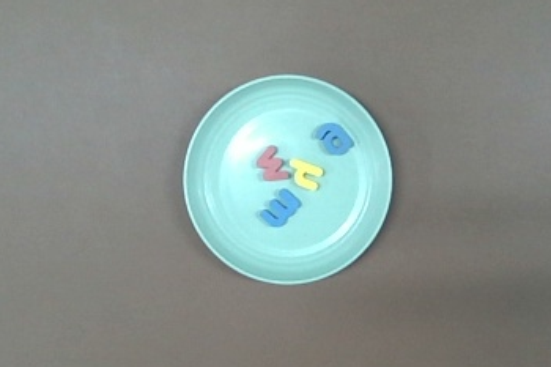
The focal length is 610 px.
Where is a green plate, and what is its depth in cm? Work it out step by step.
Pixel: (328, 248)
Edge pixels: (288, 74), (288, 284)
Apparent span = 284 - 74 = 210 px
True span ≈ 20.1 cm
Distance = focal length * true span / apparent span = 610 * 20.1 / 210 = 58.4 cm
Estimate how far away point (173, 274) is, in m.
0.624
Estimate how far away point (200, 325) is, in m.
0.630
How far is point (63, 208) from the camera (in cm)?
61.6
